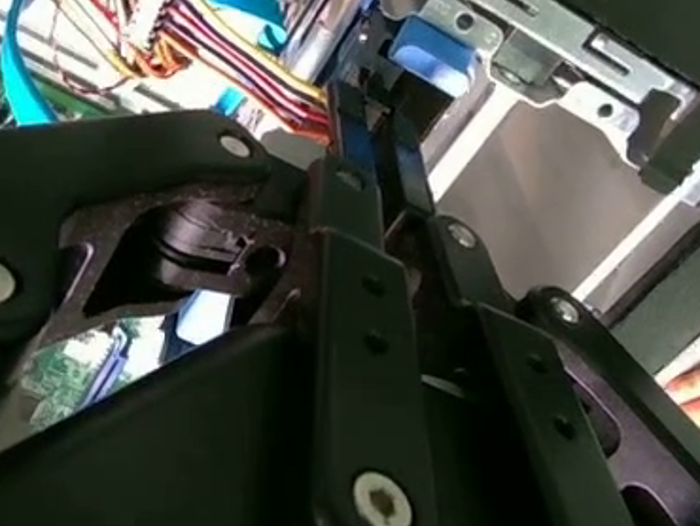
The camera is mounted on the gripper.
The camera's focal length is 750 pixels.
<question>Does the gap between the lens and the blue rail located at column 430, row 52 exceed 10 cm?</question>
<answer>Yes</answer>
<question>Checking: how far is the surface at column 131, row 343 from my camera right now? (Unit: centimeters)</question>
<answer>Roughly 37.6 cm</answer>
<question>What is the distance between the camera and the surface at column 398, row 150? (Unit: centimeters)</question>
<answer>Roughly 14.4 cm</answer>
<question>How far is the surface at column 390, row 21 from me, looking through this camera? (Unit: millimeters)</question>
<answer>Roughly 149 mm</answer>
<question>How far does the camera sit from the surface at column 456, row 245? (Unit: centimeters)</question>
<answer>Roughly 12.6 cm</answer>
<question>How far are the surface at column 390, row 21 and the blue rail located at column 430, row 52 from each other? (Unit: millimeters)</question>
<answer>Roughly 12 mm</answer>
